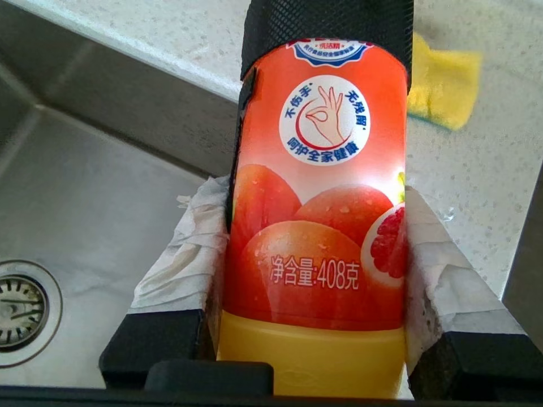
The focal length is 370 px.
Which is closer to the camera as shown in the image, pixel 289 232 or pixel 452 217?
pixel 289 232

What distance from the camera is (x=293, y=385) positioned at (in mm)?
91

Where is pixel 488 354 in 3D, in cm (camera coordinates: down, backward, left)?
(3.2, -7.6, -4.6)

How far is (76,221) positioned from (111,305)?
4.30 inches

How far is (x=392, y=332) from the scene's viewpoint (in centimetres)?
9.9

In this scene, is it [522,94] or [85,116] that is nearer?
[522,94]

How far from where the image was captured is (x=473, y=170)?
261 millimetres

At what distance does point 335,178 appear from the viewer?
9.8 centimetres

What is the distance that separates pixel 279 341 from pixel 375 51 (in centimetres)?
8.5

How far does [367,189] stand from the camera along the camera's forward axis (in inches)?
3.88

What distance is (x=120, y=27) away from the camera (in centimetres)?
28.0

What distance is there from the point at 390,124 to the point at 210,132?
0.256m

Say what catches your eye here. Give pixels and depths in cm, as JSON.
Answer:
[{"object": "orange detergent bottle", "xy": [319, 215], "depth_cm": 9.7}, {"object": "dark steel sink", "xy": [50, 198], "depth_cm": 44.2}]

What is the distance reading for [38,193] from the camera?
0.441m

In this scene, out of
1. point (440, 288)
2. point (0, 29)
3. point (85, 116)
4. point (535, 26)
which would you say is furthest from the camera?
point (85, 116)

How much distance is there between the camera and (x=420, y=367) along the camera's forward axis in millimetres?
93

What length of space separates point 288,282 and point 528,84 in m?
0.275

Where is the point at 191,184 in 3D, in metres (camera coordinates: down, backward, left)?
(-0.023, -0.458, 0.099)
